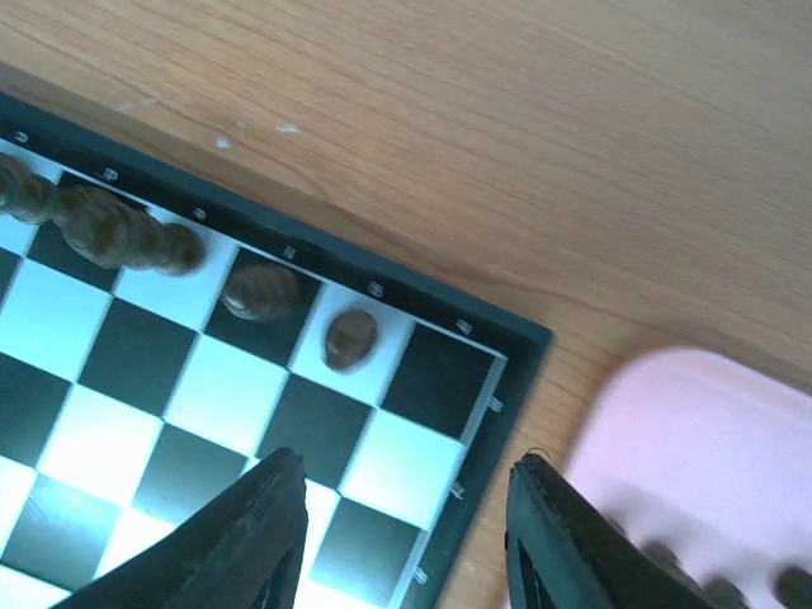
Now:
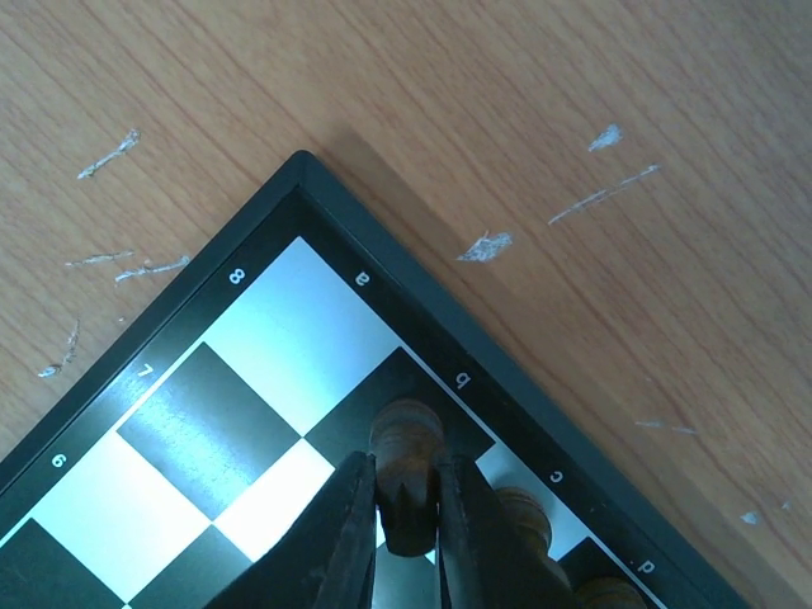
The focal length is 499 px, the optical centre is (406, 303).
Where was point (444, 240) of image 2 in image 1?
out of view
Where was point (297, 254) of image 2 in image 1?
out of view
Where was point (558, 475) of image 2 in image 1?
[23, 136]
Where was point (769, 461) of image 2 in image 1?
[214, 99]
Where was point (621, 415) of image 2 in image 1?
[101, 109]
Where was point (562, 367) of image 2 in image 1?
[46, 92]
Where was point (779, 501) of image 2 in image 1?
[235, 123]
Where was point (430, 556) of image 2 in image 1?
out of view
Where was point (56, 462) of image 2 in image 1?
out of view
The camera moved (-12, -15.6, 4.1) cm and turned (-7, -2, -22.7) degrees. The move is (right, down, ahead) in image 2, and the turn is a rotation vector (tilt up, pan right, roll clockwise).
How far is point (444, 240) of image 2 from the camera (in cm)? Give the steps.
In image 1: out of view, so can't triangulate
Estimated depth ≈ 12.4 cm
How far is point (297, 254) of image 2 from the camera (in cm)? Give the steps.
In image 1: out of view, so can't triangulate
Estimated depth ≈ 10.9 cm
